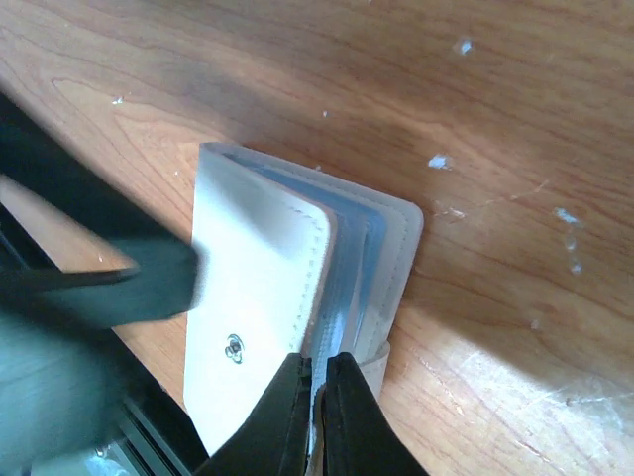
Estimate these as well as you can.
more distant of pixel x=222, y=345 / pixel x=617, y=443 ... pixel x=222, y=345
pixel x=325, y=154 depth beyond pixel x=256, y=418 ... 6 cm
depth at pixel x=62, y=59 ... 20 cm
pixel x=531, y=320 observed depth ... 10 cm
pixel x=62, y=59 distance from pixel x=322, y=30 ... 17 cm
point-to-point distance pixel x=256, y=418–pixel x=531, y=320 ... 7 cm
